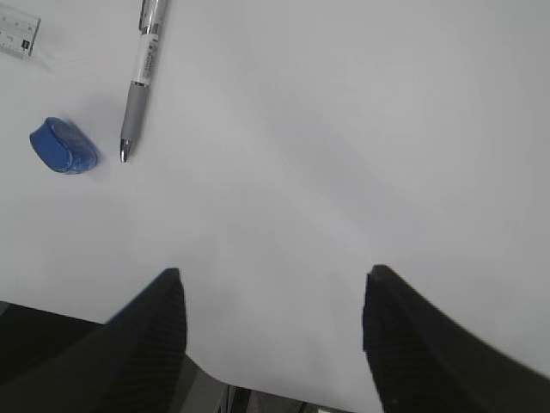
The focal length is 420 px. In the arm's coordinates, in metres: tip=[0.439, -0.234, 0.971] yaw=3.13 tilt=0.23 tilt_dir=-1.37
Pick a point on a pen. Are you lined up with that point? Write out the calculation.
Pen: pixel (141, 77)
Going straight down, the gripper lands at: (280, 174)
Gap right in the picture ≈ -0.095 m
Gap up in the picture ≈ 0.066 m
Picture right, in the arm's axes = (cos(yaw), sin(yaw)) = (cos(3.13), sin(3.13)) = (-1.000, 0.012)
Picture up, in the arm's axes = (-sin(yaw), cos(yaw)) = (-0.012, -1.000)
Move = gap right * picture right + gap up * picture up = -0.095 * (-1.000, 0.012) + 0.066 * (-0.012, -1.000) = (0.094, -0.067) m
Target = tip + move = (0.439, -0.234) + (0.094, -0.067) = (0.533, -0.301) m
Distance to move = sqrt(0.094^2 + (-0.067)^2) = 0.115 m
Lined up (within 0.02 m)? 0.115 >= 0.02, so no
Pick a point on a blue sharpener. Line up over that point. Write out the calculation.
Blue sharpener: pixel (63, 146)
Going straight down, the gripper lands at: (280, 174)
Gap right in the picture ≈ -0.137 m
Gap up in the picture ≈ 0.021 m
Picture right, in the arm's axes = (cos(yaw), sin(yaw)) = (cos(3.13), sin(3.13)) = (-1.000, 0.012)
Picture up, in the arm's axes = (-sin(yaw), cos(yaw)) = (-0.012, -1.000)
Move = gap right * picture right + gap up * picture up = -0.137 * (-1.000, 0.012) + 0.021 * (-0.012, -1.000) = (0.137, -0.023) m
Target = tip + move = (0.439, -0.234) + (0.137, -0.023) = (0.576, -0.257) m
Distance to move = sqrt(0.137^2 + (-0.023)^2) = 0.139 m
Lined up before moving (within 0.02 m)? 0.139 >= 0.02, so no
